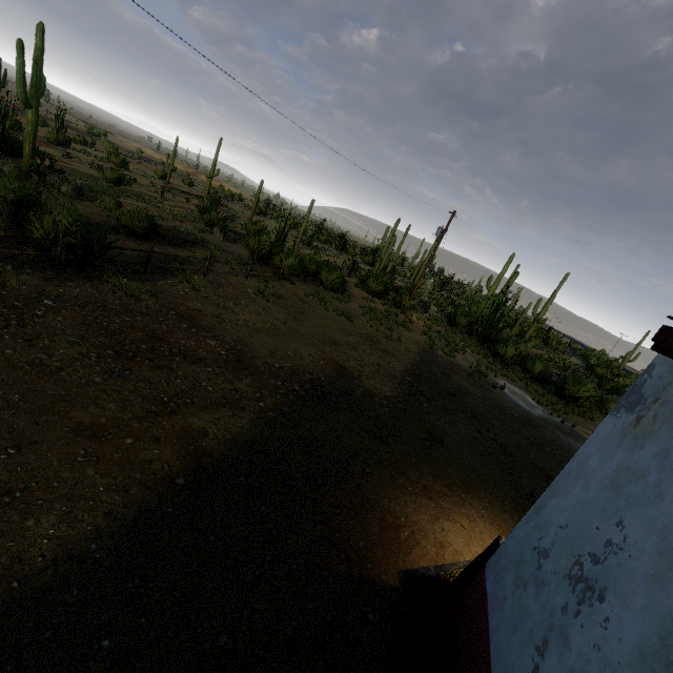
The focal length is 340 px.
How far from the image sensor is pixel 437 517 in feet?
19.8

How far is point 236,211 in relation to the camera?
52.5m

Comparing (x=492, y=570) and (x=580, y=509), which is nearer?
(x=580, y=509)

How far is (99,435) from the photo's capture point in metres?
4.69

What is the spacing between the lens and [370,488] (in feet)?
19.6

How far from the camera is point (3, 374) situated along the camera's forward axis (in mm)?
5094

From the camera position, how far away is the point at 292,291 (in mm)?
17328

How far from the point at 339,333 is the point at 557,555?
11728mm

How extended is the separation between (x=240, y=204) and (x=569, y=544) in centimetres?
7943

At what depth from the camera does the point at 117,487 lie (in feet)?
13.6

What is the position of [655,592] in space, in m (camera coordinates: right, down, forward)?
(1.99, 1.60, 2.10)

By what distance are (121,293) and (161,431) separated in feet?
20.0

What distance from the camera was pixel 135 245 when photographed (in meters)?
14.1

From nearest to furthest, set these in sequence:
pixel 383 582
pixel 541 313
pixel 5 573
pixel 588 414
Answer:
pixel 5 573 → pixel 383 582 → pixel 588 414 → pixel 541 313

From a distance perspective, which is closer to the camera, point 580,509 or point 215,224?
point 580,509

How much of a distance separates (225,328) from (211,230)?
18176 millimetres

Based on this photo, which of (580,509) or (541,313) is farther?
(541,313)

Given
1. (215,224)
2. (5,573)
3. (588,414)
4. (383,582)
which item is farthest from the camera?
(215,224)

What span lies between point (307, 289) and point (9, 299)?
43.2 ft

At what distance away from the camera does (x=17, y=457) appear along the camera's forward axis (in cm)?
397

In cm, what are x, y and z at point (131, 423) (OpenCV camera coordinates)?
(-311, 132, 512)

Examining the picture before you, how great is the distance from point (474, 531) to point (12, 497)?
672 cm

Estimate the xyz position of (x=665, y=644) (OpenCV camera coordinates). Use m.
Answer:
(1.85, 1.74, 1.90)
